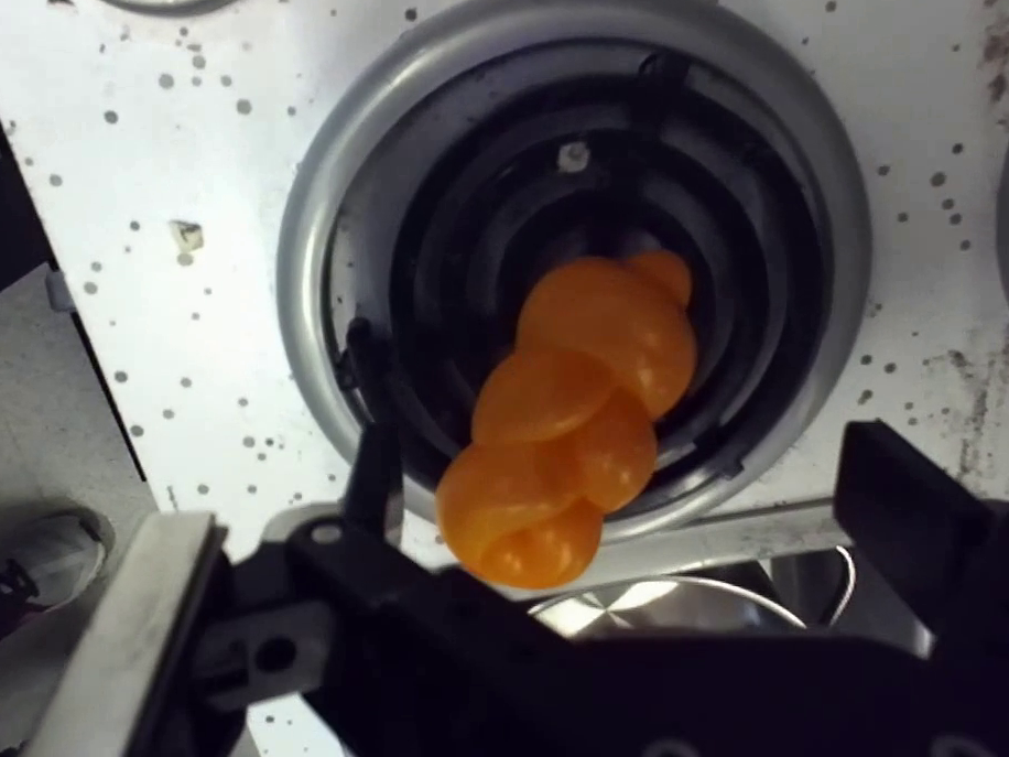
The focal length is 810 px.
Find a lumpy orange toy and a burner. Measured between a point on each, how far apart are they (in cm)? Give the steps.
Lumpy orange toy: at (553, 468), depth ≈ 16.3 cm
Burner: at (616, 141), depth ≈ 16.8 cm
Gap across the image ≈ 6.9 cm
Depth gap = 16.8 − 16.3 = 0.5 cm
Total distance = √(gap across the image² + depth gap²) = √(6.9² + 0.5²) = 6.9 cm
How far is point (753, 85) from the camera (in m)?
0.167
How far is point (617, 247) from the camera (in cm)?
17.5
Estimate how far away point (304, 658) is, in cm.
11.6
